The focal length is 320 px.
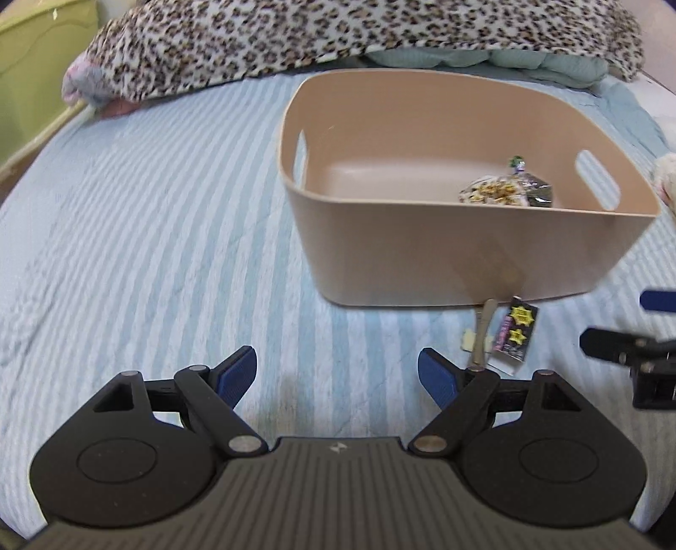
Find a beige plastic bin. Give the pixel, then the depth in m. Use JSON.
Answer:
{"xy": [485, 262], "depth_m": 0.176}

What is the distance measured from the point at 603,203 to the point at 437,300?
30.2 centimetres

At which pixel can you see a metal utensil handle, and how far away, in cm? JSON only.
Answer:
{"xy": [484, 334], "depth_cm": 20.9}

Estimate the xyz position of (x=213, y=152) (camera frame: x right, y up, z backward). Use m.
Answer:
(-0.171, 0.168, -0.381)

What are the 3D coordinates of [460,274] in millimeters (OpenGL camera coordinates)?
(75, 1, -188)

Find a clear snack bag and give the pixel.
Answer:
(507, 193)

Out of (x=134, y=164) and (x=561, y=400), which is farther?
(x=134, y=164)

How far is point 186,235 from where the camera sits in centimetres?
29.0

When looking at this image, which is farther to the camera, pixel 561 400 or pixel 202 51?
pixel 202 51

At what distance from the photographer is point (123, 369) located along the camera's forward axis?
211 millimetres

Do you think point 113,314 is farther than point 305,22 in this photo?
No

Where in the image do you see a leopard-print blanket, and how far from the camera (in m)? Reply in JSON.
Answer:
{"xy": [338, 33], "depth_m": 0.478}

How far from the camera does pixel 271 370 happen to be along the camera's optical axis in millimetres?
211

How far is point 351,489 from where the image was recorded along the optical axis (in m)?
0.048

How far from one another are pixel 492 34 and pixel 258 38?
477mm

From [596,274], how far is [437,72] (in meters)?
0.235

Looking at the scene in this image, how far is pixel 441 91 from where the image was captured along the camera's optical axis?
26.5 centimetres

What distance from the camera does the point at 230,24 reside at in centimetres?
45.3

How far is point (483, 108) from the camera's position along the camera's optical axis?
0.273m

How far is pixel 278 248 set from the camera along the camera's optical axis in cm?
27.4

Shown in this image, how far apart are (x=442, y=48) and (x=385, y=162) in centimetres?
42.4
